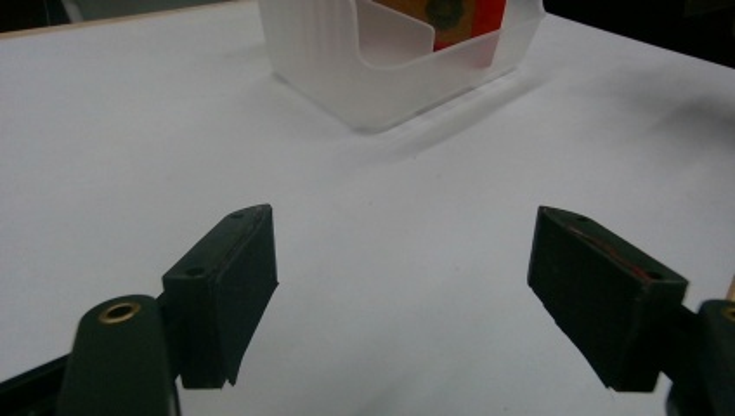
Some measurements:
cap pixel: Cap not found
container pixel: (347, 96)
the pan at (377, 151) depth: Not in view
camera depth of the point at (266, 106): 282 mm
